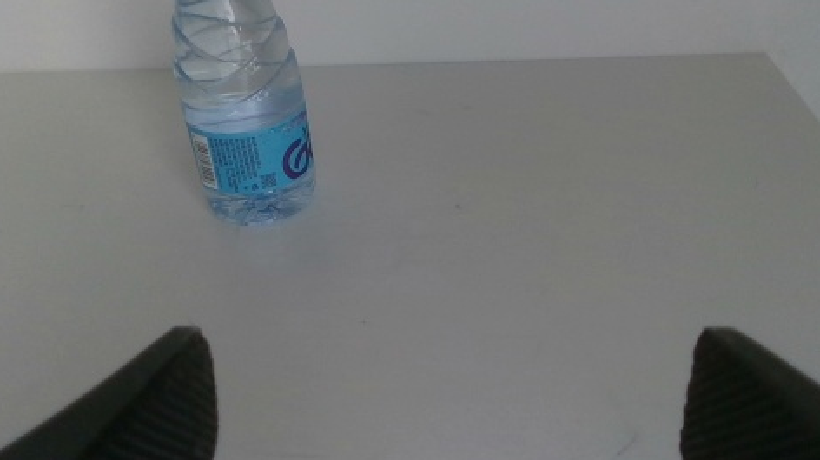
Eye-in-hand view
Determine if the bottle @ <235, 72> is positioned left of the end effector.
A. No B. Yes
Answer: B
How far past the fingertips, in the pointing direction, is the bottle @ <235, 72>?
A. 0.274 m B. 0.415 m C. 0.181 m D. 0.630 m
Answer: A
